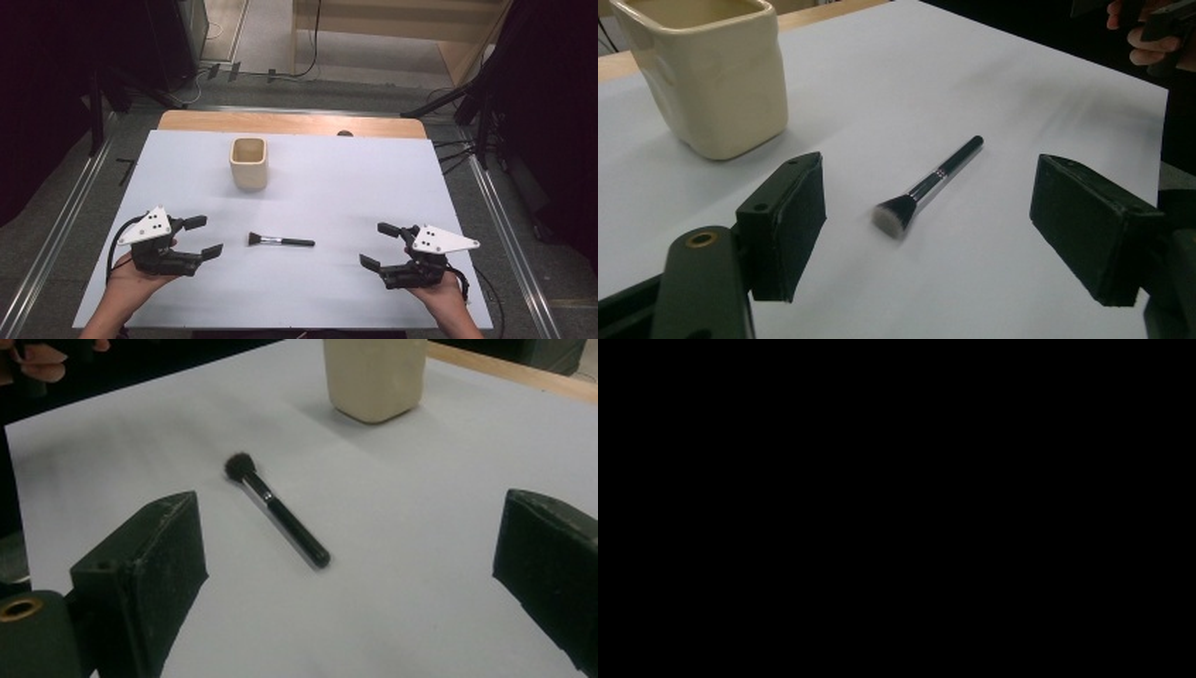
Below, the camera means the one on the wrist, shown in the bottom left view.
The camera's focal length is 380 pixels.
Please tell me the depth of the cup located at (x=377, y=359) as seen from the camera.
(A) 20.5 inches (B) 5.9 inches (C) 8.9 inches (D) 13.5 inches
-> D
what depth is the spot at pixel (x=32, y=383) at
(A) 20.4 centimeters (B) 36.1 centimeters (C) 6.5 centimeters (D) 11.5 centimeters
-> B
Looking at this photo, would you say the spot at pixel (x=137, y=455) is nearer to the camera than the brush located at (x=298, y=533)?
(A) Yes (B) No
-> B
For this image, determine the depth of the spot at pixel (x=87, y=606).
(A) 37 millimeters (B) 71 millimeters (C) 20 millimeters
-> B
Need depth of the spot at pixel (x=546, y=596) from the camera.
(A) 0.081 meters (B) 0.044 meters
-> A
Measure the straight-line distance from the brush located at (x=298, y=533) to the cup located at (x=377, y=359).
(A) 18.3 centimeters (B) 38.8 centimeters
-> A
